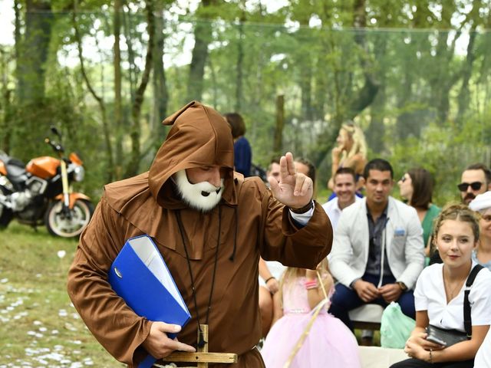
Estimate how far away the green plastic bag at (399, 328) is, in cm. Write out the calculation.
Opposite edges: (396, 302), (396, 348)
Physical size ~ 30.6 cm
Size in pixels = 348 - 302 = 46 px
Focal length ~ 910 px
Distance from the camera = focal length * physical size / size in pixels = 910 * 30.6 / 46 = 605.3 cm
